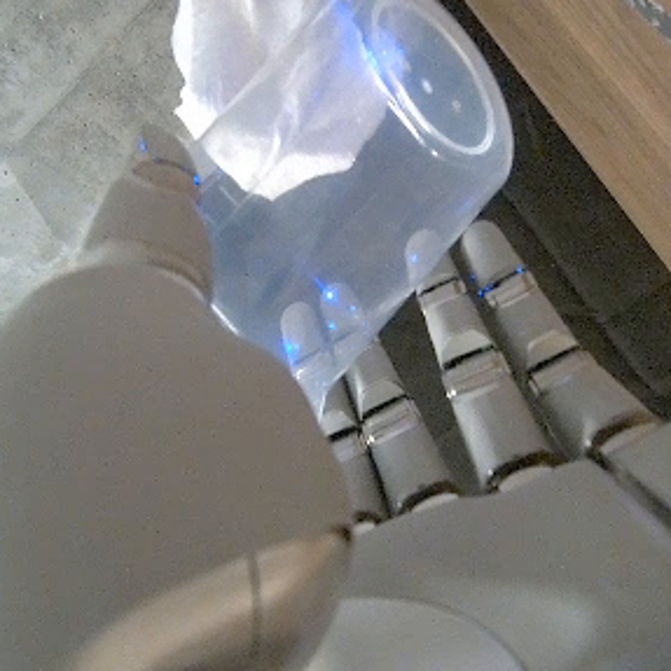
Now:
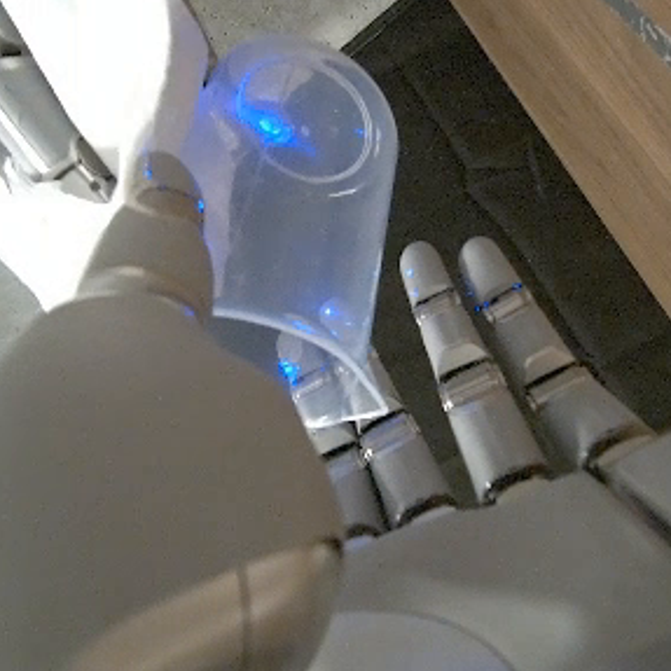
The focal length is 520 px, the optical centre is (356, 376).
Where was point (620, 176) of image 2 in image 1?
[616, 136]
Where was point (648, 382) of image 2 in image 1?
[651, 333]
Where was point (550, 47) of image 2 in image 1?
[543, 13]
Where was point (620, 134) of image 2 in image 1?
[614, 95]
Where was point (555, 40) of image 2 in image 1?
[547, 7]
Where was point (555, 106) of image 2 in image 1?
[550, 70]
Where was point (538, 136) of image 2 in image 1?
[534, 100]
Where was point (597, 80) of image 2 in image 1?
[590, 44]
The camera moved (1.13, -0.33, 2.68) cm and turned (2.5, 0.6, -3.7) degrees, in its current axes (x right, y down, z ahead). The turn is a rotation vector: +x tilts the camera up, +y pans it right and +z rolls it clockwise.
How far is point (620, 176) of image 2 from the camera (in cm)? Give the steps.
Same point in image 1: (616, 136)
Lens distortion: small, but non-square pixels can throw off triangulation
Depth ~ 45.0 cm
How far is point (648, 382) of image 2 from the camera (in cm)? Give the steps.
Same point in image 1: (651, 333)
Lens distortion: small
Corrected for the turn = (651, 333) rotated by (-2.5, -0.6, 3.7) degrees = (645, 375)
Shift in y = 375 - 382 = -7 px, too small to triangulate
Depth ~ 48.6 cm
